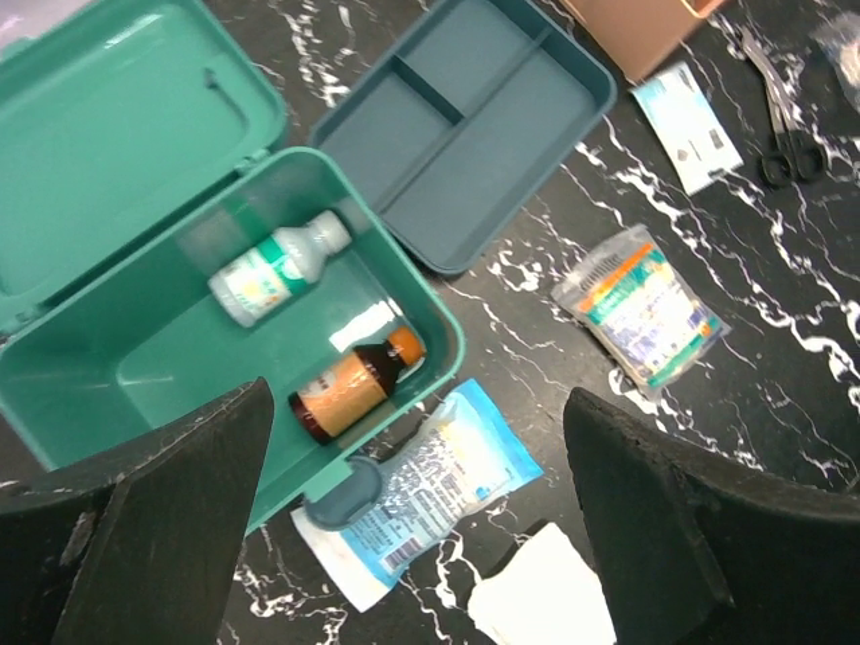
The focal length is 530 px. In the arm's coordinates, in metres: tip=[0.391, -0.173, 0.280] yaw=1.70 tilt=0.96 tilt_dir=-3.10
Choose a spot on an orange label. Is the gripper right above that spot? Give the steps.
Orange label: at (352, 387)
Spot straight below the gripper: (379, 380)
Offset right in the image ~ -0.019 m
Offset up in the image ~ -0.005 m
Image right, in the arm's axes = (cos(yaw), sin(yaw)) = (cos(1.70), sin(1.70)) = (-0.129, 0.992)
Image up, in the arm's axes = (-sin(yaw), cos(yaw)) = (-0.992, -0.129)
Move = offset right * image right + offset up * image up = -0.019 * (-0.129, 0.992) + (-0.005) * (-0.992, -0.129) = (0.007, -0.018) m
New position = tip + move = (0.391, -0.173) + (0.007, -0.018) = (0.398, -0.191) m
Length of the move = sqrt(0.007**2 + (-0.018)**2) = 0.019 m
Lined up (within 0.02 m)? 0.019 < 0.02, so yes
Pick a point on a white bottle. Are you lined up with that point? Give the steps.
White bottle: at (276, 269)
Spot straight below the gripper: (379, 380)
Offset right in the image ~ -0.073 m
Offset up in the image ~ 0.076 m
Image right, in the arm's axes = (cos(yaw), sin(yaw)) = (cos(1.70), sin(1.70)) = (-0.129, 0.992)
Image up, in the arm's axes = (-sin(yaw), cos(yaw)) = (-0.992, -0.129)
Move = offset right * image right + offset up * image up = -0.073 * (-0.129, 0.992) + 0.076 * (-0.992, -0.129) = (-0.066, -0.082) m
New position = tip + move = (0.391, -0.173) + (-0.066, -0.082) = (0.325, -0.255) m
Length of the move = sqrt((-0.066)**2 + (-0.082)**2) = 0.105 m
Lined up (within 0.02 m)? 0.105 >= 0.02, so no
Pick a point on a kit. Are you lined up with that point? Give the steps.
Kit: at (120, 363)
Spot straight below the gripper: (379, 380)
Offset right in the image ~ -0.191 m
Offset up in the image ~ 0.011 m
Image right, in the arm's axes = (cos(yaw), sin(yaw)) = (cos(1.70), sin(1.70)) = (-0.129, 0.992)
Image up, in the arm's axes = (-sin(yaw), cos(yaw)) = (-0.992, -0.129)
Move = offset right * image right + offset up * image up = -0.191 * (-0.129, 0.992) + 0.011 * (-0.992, -0.129) = (0.014, -0.191) m
New position = tip + move = (0.391, -0.173) + (0.014, -0.191) = (0.405, -0.364) m
Length of the move = sqrt(0.014**2 + (-0.191)**2) = 0.192 m
Lined up (within 0.02 m)? 0.192 >= 0.02, so no
